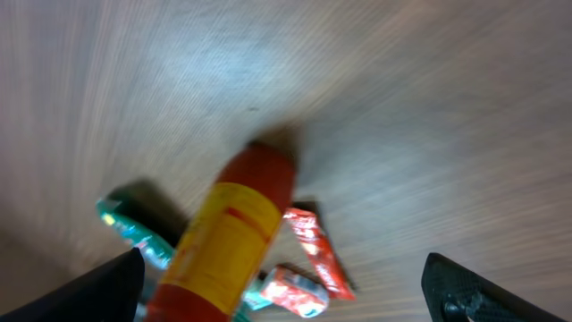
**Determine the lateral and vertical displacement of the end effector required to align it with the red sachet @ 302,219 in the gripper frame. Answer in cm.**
1.7 centimetres right, then 9.2 centimetres down

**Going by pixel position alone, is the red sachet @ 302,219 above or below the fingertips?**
above

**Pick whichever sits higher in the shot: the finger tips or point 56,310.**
the finger tips

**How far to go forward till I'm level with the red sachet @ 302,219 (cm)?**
approximately 15.2 centimetres

